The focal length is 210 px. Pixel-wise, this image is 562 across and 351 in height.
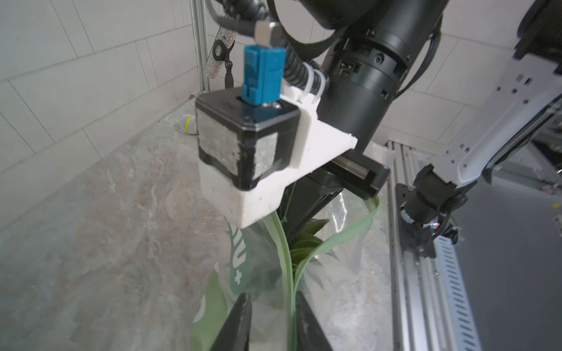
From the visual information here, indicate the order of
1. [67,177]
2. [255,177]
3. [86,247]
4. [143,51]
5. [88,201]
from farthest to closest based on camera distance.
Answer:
[143,51], [67,177], [88,201], [86,247], [255,177]

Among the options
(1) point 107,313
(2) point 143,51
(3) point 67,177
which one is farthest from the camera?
(2) point 143,51

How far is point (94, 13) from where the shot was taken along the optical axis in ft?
1.332

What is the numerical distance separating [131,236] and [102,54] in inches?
14.92

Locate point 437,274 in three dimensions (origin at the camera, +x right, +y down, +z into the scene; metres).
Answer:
(0.319, 0.190, 0.427)

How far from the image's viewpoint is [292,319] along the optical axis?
0.076 meters

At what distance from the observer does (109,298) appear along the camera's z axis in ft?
0.996

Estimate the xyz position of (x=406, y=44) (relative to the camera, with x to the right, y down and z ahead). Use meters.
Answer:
(0.080, -0.079, 0.138)

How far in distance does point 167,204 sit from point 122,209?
0.084 metres

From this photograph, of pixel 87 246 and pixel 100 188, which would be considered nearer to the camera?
pixel 87 246

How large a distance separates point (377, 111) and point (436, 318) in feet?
1.375

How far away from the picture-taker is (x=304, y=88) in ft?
0.333

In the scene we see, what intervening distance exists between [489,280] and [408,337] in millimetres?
242

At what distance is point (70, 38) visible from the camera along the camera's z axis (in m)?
0.382

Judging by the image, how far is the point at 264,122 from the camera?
0.240ft

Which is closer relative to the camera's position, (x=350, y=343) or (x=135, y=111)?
(x=350, y=343)

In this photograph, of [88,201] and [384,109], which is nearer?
[384,109]

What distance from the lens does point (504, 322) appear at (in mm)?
388

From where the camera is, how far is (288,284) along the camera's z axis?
88 mm

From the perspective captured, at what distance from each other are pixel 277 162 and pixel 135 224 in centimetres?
42.9

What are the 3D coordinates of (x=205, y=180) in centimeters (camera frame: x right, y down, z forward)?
(-3.5, 0.2, 9.3)

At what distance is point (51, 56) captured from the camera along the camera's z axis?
14.32 inches

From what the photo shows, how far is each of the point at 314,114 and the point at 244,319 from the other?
3.13 inches
